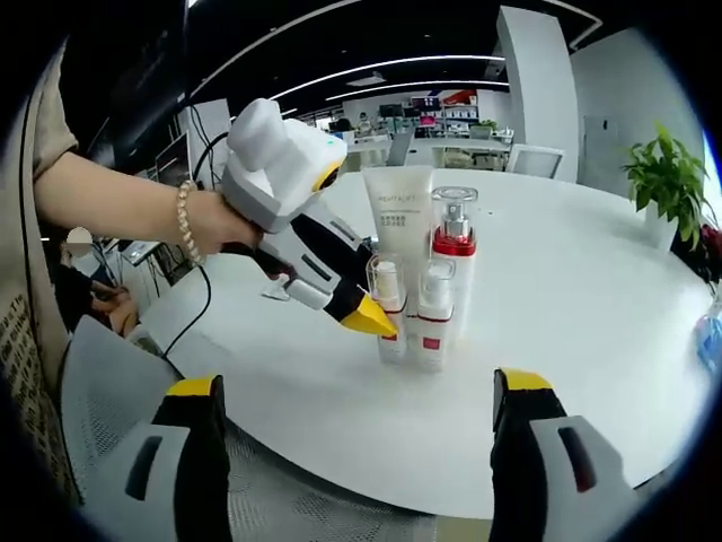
Input: How far apart are pixel x=252, y=105 and pixel x=467, y=417 in real space, point to point? (in m) No need to be exact.
Output: My estimate is 0.29 meters.
Input: Tell me which of pixel x=187, y=119 and pixel x=283, y=360 sits nearer to the lens.
Output: That would be pixel x=283, y=360.
Input: Work out how far pixel x=467, y=417 is from the camera's viewpoint. (in m) No need to be exact.
Output: 0.17 meters, roughly.
Input: Is pixel x=252, y=105 located more distant from the camera compared to pixel x=441, y=263? Return a boolean.
Output: false
Input: Please report the distance between the lens and pixel x=384, y=156. (in m) No need to be exact.
Output: Looks like 2.83 meters.
Input: Need depth of pixel x=326, y=191 from the camera. (in m) No need to be exact.
Output: Maybe 0.94 meters.
